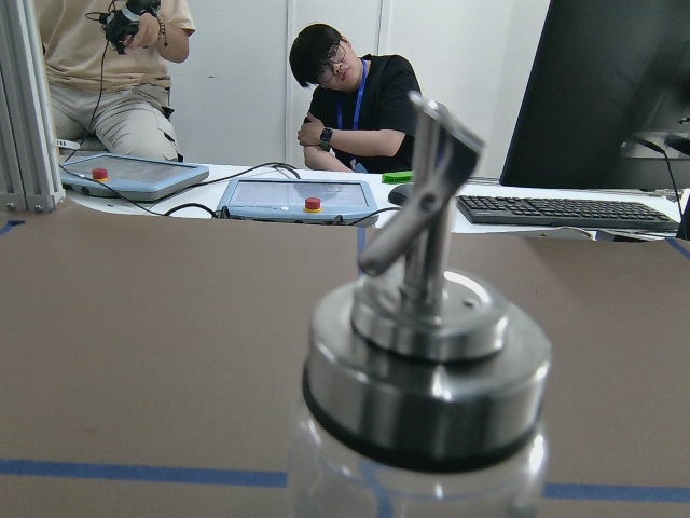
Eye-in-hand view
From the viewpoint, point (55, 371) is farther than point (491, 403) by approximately 0.192 metres.
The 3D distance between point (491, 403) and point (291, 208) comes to 0.784 metres.
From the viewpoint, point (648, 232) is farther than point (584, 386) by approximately 0.647 metres.
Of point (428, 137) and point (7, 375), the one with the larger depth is point (7, 375).
